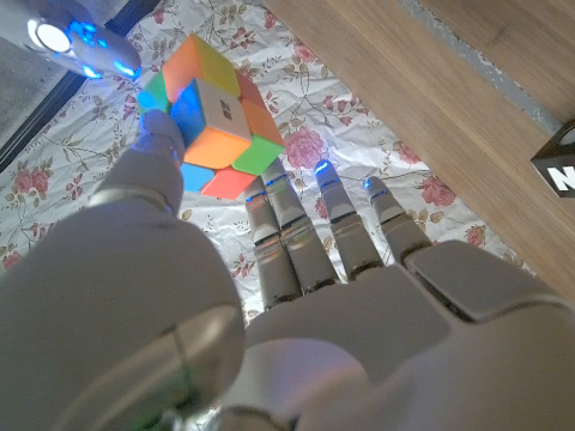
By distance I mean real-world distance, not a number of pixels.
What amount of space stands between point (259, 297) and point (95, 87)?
24.04 inches

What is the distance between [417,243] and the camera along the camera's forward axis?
108 mm

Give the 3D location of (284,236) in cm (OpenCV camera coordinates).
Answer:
(-0.1, 1.0, 14.0)

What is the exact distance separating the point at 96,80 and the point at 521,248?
0.953m

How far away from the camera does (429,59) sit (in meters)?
0.280

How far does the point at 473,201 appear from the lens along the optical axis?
0.418 metres

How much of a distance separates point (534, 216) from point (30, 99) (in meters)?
1.081

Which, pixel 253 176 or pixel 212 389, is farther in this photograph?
pixel 253 176

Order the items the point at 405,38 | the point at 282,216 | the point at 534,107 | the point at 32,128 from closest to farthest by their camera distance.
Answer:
the point at 282,216 < the point at 534,107 < the point at 405,38 < the point at 32,128

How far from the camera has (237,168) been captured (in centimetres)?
14.8

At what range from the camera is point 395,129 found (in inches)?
18.93

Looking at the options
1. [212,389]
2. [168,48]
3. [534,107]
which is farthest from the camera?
[168,48]

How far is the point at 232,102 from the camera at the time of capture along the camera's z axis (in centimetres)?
13.7

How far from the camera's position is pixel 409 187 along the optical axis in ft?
1.584

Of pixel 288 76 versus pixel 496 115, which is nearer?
pixel 496 115

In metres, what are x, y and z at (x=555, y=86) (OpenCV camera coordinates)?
(0.206, -0.091, 0.185)

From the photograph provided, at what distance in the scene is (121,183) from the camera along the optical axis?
0.279 ft

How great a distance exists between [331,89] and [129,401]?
57.4 centimetres

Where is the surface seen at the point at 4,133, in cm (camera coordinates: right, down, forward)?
(-70.2, -18.8, 76.5)

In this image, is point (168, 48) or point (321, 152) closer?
point (321, 152)

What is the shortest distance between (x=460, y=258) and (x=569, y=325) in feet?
0.090

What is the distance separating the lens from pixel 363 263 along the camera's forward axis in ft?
0.369

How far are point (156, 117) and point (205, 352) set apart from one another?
0.328 ft
